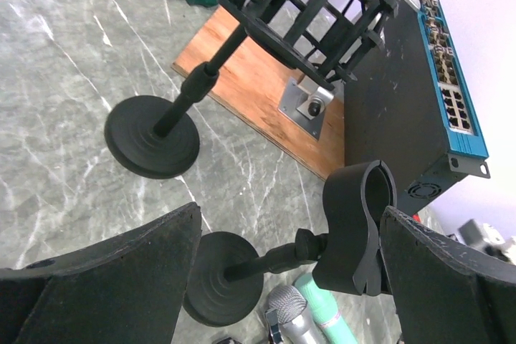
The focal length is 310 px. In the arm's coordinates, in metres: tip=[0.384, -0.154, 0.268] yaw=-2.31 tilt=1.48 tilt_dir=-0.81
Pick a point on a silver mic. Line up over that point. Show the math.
Silver mic: at (285, 299)
Spot straight below the gripper: (139, 292)
Offset right in the image ~ 0.158 m
Offset up in the image ~ 0.009 m (as if seen from straight overhead; perspective puts the point's pixel below the landing spot)
Image right, in the arm's axes = (cos(yaw), sin(yaw)) = (cos(-2.31), sin(-2.31)) = (-0.674, -0.739)
Image up, in the arm's axes = (-sin(yaw), cos(yaw)) = (0.739, -0.674)
Move = offset right * image right + offset up * image up = 0.158 * (-0.674, -0.739) + 0.009 * (0.739, -0.674) = (-0.100, -0.123) m
Target = tip + move = (0.384, -0.154) + (-0.100, -0.123) = (0.284, -0.277) m
Length of the move = sqrt((-0.100)**2 + (-0.123)**2) = 0.159 m
Lined up already (within 0.02 m)? 0.159 >= 0.02, so no
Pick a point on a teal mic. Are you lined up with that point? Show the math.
Teal mic: at (327, 318)
Spot straight below the gripper: (139, 292)
Offset right in the image ~ 0.236 m
Offset up in the image ~ -0.005 m
Image right, in the arm's axes = (cos(yaw), sin(yaw)) = (cos(-2.31), sin(-2.31)) = (-0.674, -0.739)
Image up, in the arm's axes = (-sin(yaw), cos(yaw)) = (0.739, -0.674)
Move = offset right * image right + offset up * image up = 0.236 * (-0.674, -0.739) + (-0.005) * (0.739, -0.674) = (-0.163, -0.171) m
Target = tip + move = (0.384, -0.154) + (-0.163, -0.171) = (0.221, -0.325) m
Length of the move = sqrt((-0.163)**2 + (-0.171)**2) = 0.236 m
Lined up (within 0.02 m)? 0.236 >= 0.02, so no
